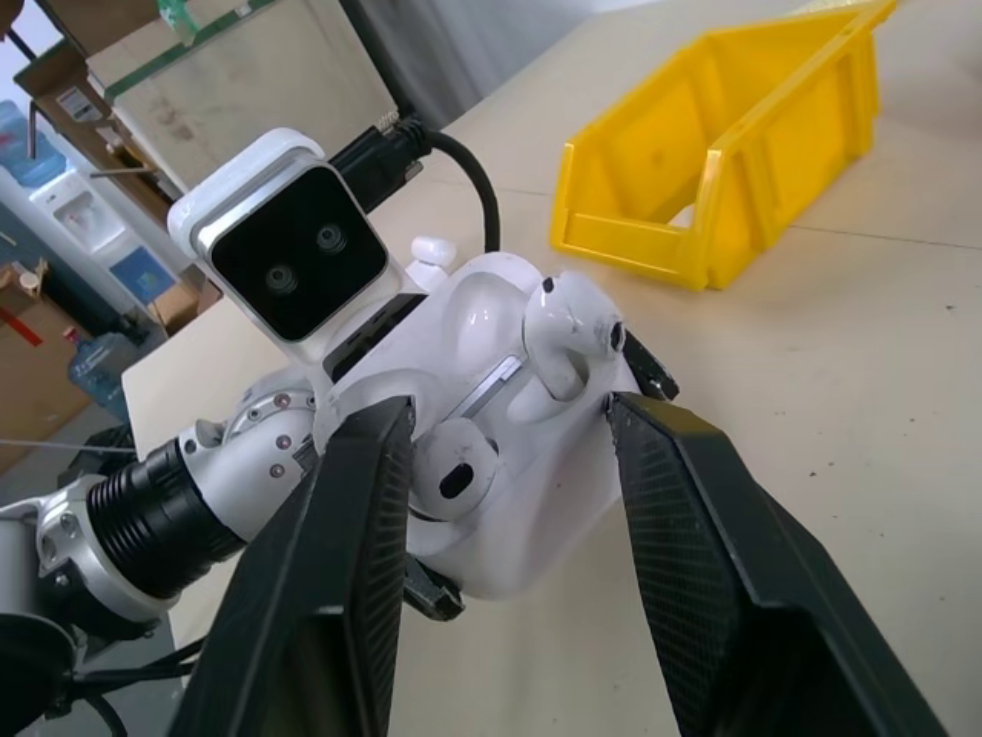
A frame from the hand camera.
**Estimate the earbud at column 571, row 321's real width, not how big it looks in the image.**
It's about 1.8 centimeters across.

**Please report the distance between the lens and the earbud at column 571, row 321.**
The camera is 10.6 centimeters from the earbud at column 571, row 321.

